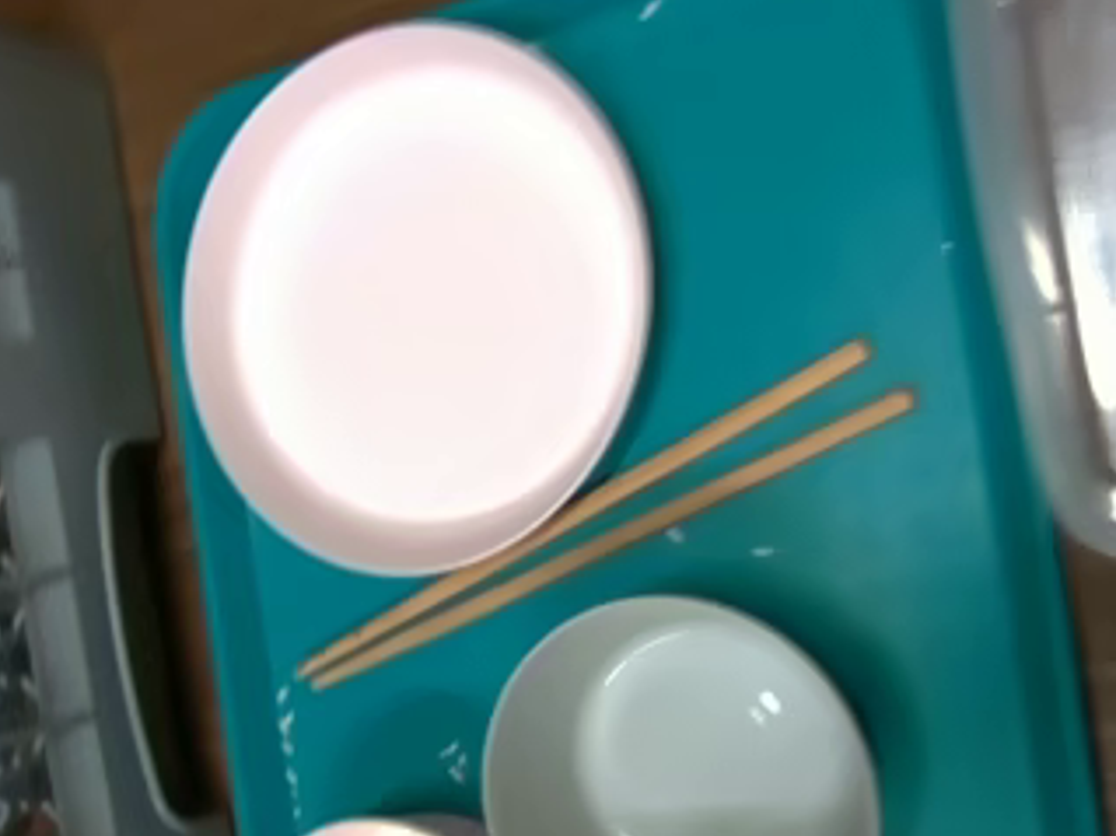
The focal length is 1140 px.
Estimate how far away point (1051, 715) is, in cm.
32.4
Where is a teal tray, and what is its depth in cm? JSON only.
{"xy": [750, 29], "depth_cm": 35.4}
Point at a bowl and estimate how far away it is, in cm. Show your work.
Position in the image: (680, 781)
Edge pixels: (484, 802), (876, 802)
Apparent size = 876 − 484 = 392 px
Actual size ≈ 11.9 cm
Depth = focal length × actual size ÷ apparent size = 1140 × 11.9 ÷ 392 = 34.6 cm
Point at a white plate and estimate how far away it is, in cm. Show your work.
Position in the image: (421, 250)
Edge pixels: (418, 26), (418, 571)
Apparent size = 571 − 26 = 545 px
Actual size ≈ 18.2 cm
Depth = focal length × actual size ÷ apparent size = 1140 × 18.2 ÷ 545 = 38.1 cm
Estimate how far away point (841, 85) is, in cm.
34.4
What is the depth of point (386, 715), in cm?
42.1
